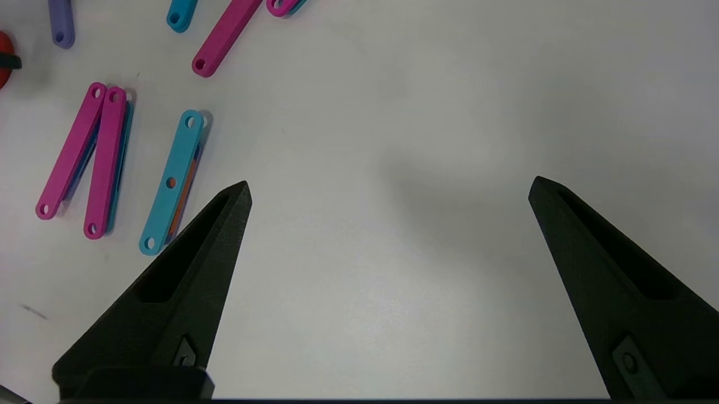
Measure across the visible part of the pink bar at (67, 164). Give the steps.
Real size ≈ 12.8 cm
Edge pixels: (43, 219), (103, 84)
Size in the image = √((103 - 43)² + (219 - 84)²) = 148 px
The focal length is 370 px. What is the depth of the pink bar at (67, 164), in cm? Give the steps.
Depth = focal length · real size / size in the image = 370 · 12.8 / 148 = 32.0 cm
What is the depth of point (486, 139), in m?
0.24
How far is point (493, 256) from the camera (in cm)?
23.1
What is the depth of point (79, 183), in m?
0.32
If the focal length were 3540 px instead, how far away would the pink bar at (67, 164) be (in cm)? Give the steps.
Depth = focal length · real size / size in the image = 3540 · 12.8 / 148 = 306.2 cm
